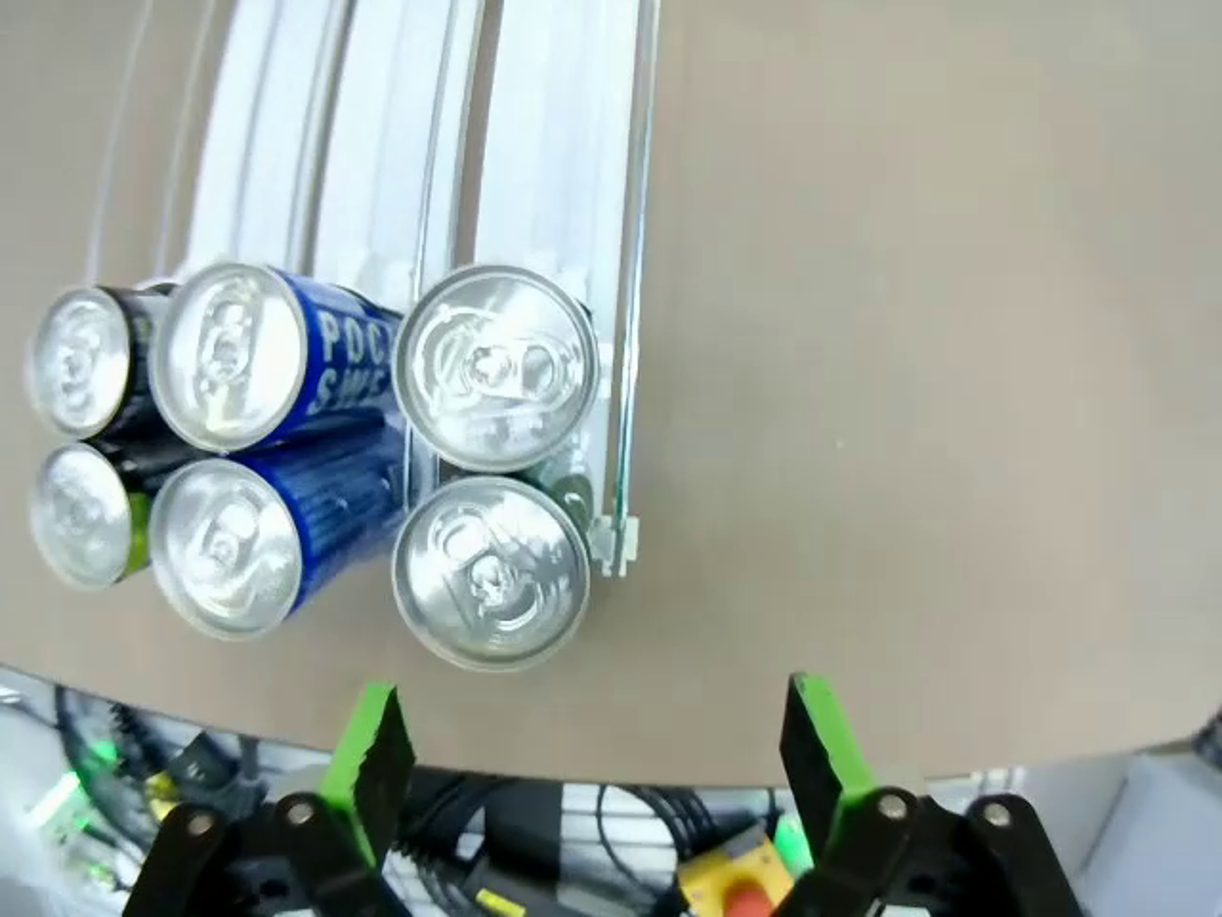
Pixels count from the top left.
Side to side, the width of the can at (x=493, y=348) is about 5 cm.
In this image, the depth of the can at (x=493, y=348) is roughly 17 cm.
